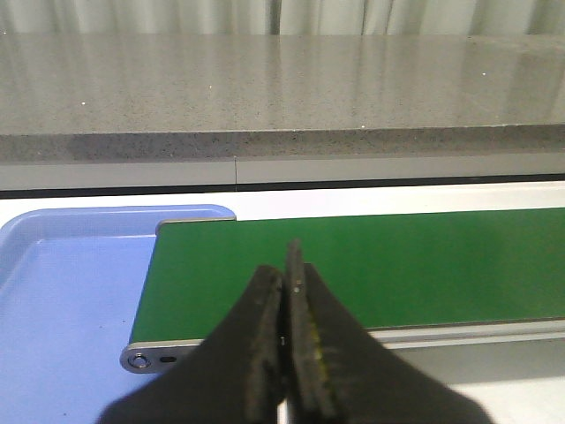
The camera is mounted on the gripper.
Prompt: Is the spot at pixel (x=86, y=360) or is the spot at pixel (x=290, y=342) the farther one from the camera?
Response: The spot at pixel (x=86, y=360).

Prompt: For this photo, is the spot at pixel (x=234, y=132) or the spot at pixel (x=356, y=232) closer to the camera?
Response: The spot at pixel (x=356, y=232).

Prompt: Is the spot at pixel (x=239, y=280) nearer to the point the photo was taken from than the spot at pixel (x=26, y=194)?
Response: Yes.

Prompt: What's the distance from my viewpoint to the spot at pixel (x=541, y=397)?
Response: 348 mm.

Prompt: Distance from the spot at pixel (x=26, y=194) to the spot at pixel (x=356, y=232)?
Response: 457 mm.

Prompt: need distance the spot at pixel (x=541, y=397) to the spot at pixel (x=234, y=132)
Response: 426 mm.

